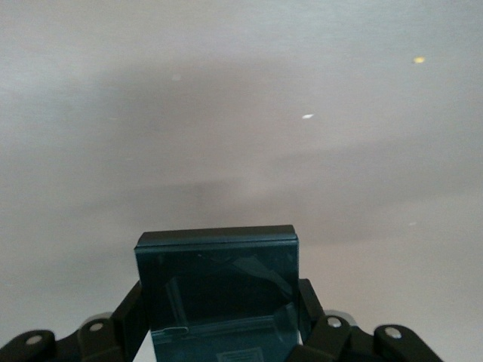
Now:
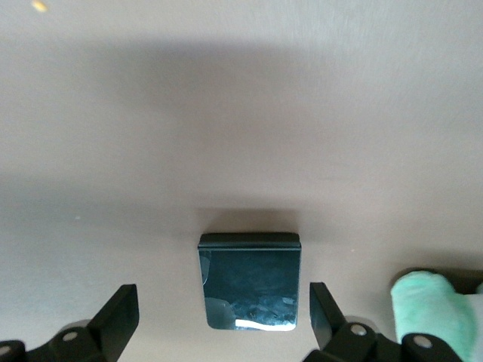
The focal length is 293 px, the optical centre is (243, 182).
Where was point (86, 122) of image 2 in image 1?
[442, 140]
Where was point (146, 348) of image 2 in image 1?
[456, 325]
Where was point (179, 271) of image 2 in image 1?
out of view
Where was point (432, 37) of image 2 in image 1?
out of view
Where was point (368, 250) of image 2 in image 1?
out of view
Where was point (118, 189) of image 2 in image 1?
[458, 188]
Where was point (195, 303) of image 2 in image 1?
out of view
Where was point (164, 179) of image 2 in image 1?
out of view
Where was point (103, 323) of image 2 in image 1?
on the gripper
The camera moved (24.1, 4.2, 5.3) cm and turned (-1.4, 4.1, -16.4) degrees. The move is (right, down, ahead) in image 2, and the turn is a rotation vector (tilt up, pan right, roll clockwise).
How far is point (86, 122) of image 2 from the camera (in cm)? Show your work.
In image 1: (442, 140)
Lens distortion: small
With the camera's turn undone = (442, 140) rotated by (1.4, -4.1, 16.4) degrees = (418, 187)
Disparity in x = 418 - 86 = 332 px
Pixels from centre = 418 - 243 = 175 px
Depth = (focal length × move right - pixels from centre × move ahead) / disparity = (293 × 24.1 - 175 × 5.3) / 332 = (7061.3 - 927.5) / 332 = 6133.8 / 332 = 18.5 cm
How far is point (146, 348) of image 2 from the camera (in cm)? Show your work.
In image 1: (456, 325)
Lens distortion: small
With the camera's turn undone = (456, 325) rotated by (1.4, -4.1, 16.4) degrees = (379, 359)
Disparity in x = 379 - 146 = 233 px
Pixels from centre = 379 - 243 = 136 px
Depth = (focal length × move right - pixels from centre × move ahead) / disparity = (293 × 24.1 - 136 × 5.3) / 233 = (7061.3 - 720.8) / 233 = 6340.5 / 233 = 27.2 cm
